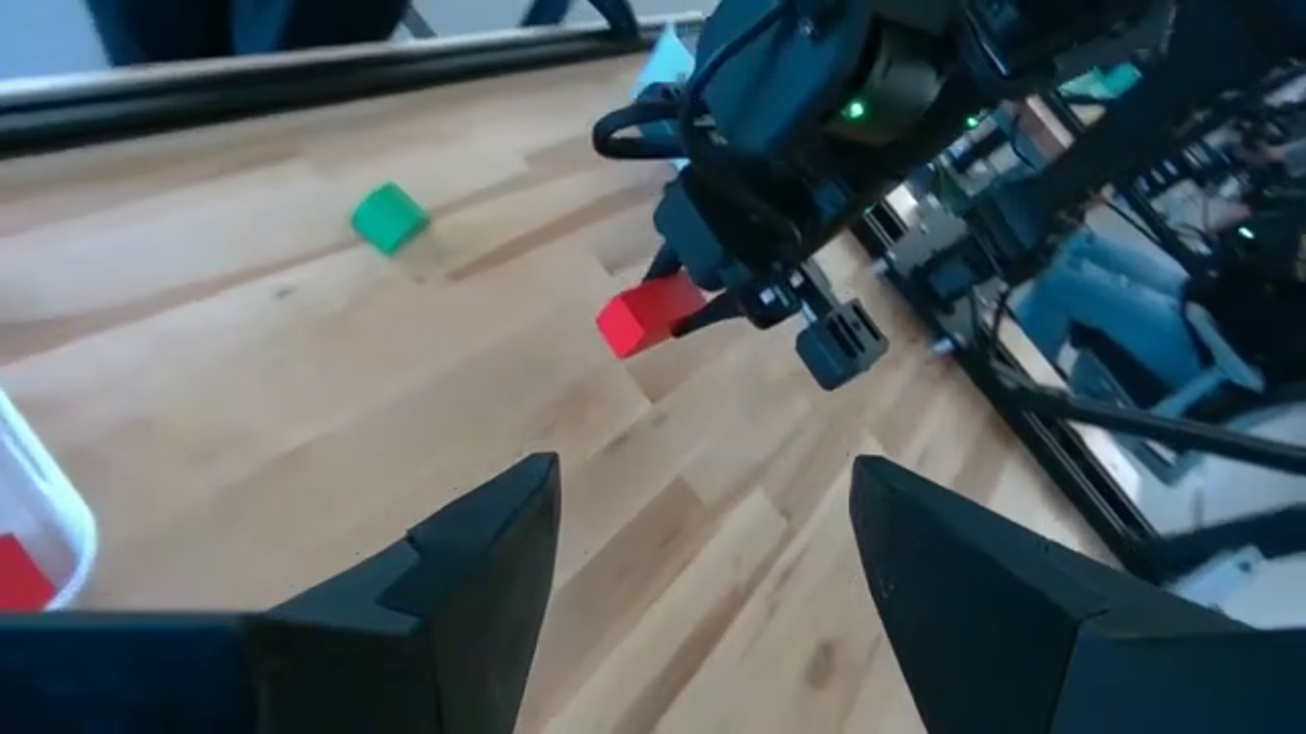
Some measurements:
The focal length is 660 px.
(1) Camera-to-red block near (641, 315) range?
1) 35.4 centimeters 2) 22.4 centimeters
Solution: 1
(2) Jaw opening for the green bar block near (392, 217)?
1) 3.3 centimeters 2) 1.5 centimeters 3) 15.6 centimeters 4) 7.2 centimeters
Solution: 1
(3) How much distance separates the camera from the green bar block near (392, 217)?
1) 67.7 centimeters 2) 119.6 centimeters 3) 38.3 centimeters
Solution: 3
